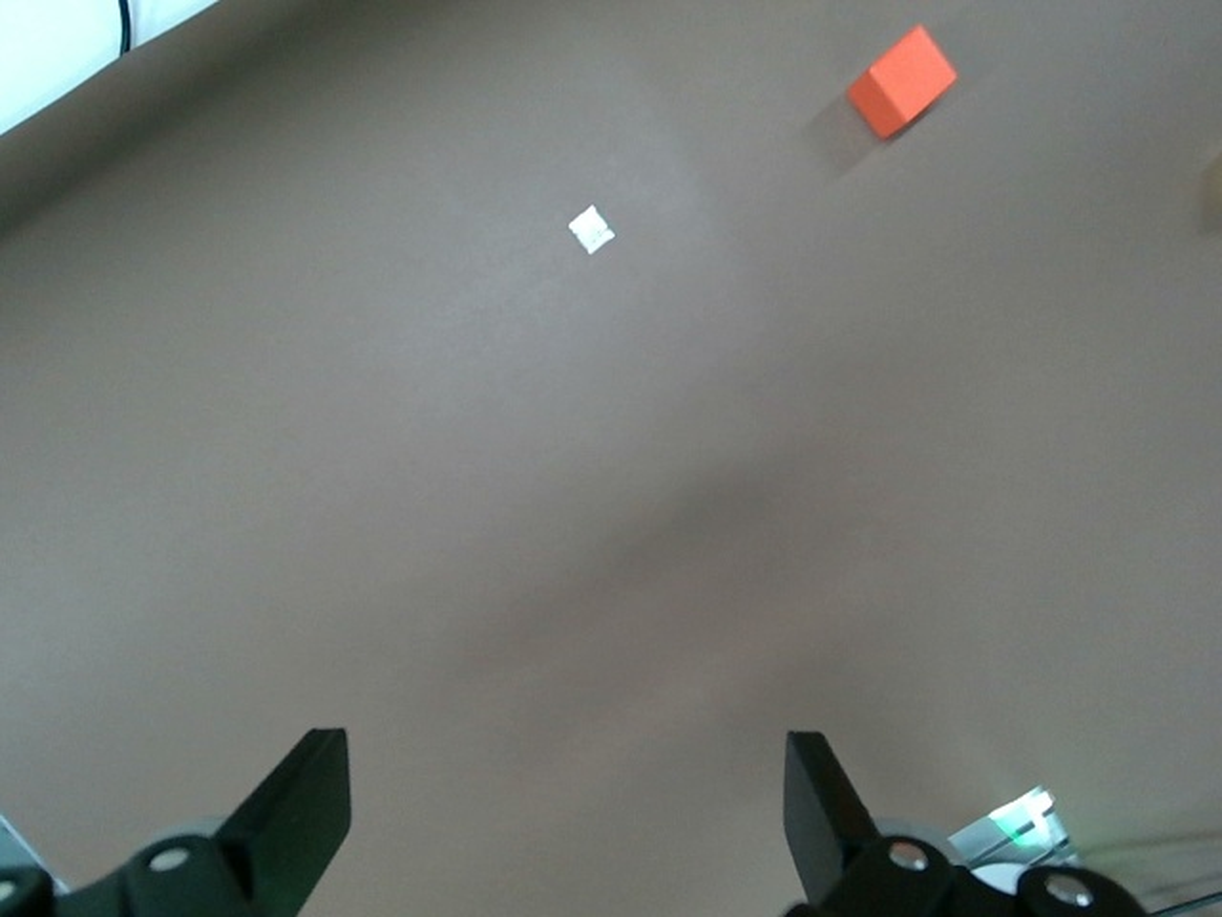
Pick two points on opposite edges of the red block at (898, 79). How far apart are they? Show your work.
Actual size ≈ 5.0 cm
Edges: (879, 57), (925, 109)
Size in the image = √((925 − 879)² + (109 − 57)²) = 69 px
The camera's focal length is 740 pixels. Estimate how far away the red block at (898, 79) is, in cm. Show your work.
Distance from the camera = focal length × actual size ÷ size in the image = 740 × 5.0 ÷ 69 = 53.6 cm
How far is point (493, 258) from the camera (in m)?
0.583
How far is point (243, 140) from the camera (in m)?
0.558
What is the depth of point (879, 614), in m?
0.649
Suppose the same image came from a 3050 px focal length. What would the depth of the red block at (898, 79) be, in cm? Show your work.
Distance from the camera = focal length × actual size ÷ size in the image = 3050 × 5.0 ÷ 69 = 221.0 cm
